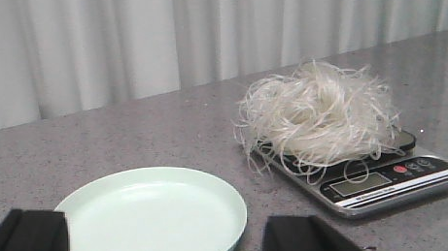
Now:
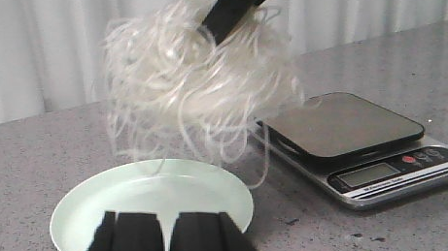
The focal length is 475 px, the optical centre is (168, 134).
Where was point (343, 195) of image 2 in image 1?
[335, 204]
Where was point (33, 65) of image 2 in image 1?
[29, 72]
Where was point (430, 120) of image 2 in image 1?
[421, 130]
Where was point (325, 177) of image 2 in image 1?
[317, 186]
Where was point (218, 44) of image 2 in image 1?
moved
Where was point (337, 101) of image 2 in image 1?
hidden
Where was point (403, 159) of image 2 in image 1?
[395, 169]
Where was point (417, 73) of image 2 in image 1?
[409, 83]
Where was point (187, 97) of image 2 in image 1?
moved
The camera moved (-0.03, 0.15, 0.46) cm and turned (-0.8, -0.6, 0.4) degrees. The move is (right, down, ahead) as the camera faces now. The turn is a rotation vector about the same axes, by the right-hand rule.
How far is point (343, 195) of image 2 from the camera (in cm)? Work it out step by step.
Same point in image 1: (335, 204)
Lens distortion: small
With the camera's turn undone = (335, 204) rotated by (0.8, 0.6, -0.4) degrees = (341, 196)
Shift in x = 341 - 343 = -2 px, too small to triangulate
Depth by eye ≈ 42.0 cm
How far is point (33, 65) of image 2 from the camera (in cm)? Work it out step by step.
Same point in image 1: (29, 72)
Lens distortion: small
With the camera's turn undone = (29, 72) rotated by (0.8, 0.6, -0.4) degrees = (34, 66)
Shift in x = 34 - 33 = 1 px, too small to triangulate
Depth by eye ≈ 73.7 cm
